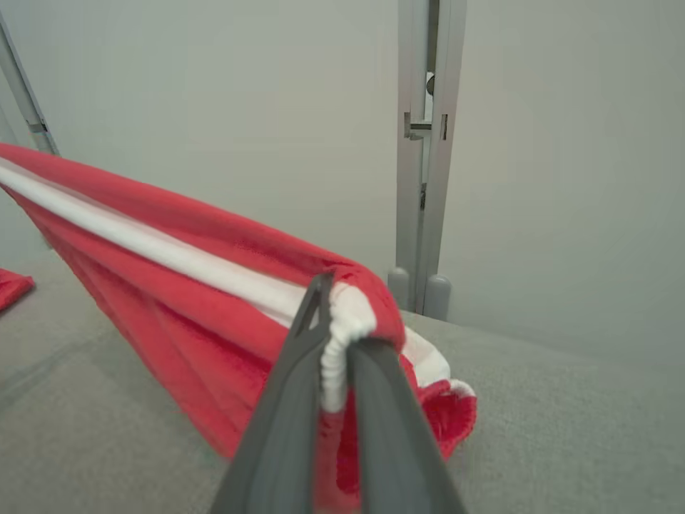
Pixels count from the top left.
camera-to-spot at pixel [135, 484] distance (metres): 0.21
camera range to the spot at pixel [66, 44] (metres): 0.69
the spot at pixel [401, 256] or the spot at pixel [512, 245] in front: spot at pixel [512, 245]
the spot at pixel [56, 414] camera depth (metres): 0.25
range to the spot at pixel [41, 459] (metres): 0.22
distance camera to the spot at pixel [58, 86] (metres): 0.76
